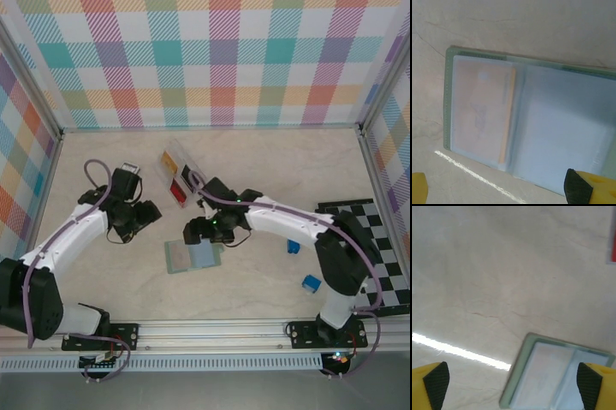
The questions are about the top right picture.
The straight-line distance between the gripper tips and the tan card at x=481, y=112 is 0.08 meters.
